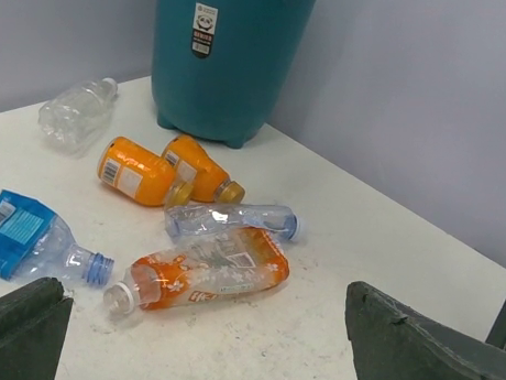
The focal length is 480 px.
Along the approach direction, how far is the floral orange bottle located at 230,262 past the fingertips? 226 millimeters
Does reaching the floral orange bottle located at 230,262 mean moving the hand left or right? right
